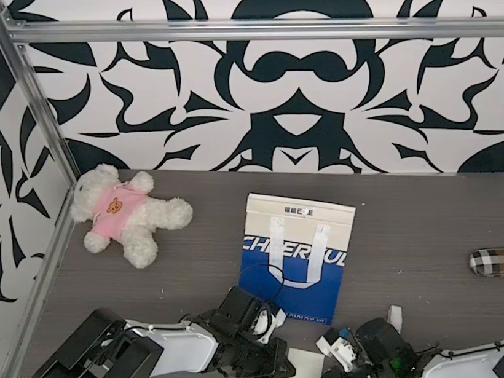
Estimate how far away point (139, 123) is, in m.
1.14
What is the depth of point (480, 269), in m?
1.01
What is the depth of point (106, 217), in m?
1.05
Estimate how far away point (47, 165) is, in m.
1.14
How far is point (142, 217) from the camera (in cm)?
103.8
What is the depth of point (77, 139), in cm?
117.0
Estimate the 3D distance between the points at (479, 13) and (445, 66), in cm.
12.1
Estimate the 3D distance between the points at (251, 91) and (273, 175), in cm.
25.8
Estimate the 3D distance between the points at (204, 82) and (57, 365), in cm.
74.1
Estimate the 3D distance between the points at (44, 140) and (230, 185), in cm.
46.6
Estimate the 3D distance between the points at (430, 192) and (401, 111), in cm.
25.0
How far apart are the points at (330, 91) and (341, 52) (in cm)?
9.6
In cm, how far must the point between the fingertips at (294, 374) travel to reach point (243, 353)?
15.2
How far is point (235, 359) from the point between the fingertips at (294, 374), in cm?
15.9
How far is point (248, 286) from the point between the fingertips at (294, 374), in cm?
19.1
